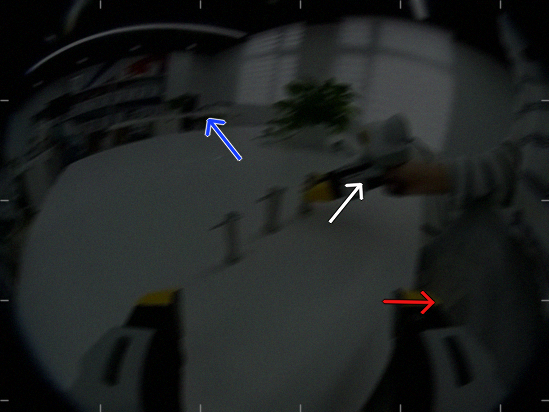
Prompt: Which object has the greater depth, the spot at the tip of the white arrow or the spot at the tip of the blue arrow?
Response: the spot at the tip of the blue arrow

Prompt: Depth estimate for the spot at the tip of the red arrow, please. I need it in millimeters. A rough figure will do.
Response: approx. 67mm

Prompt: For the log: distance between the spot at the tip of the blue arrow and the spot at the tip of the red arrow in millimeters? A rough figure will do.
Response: approx. 3930mm

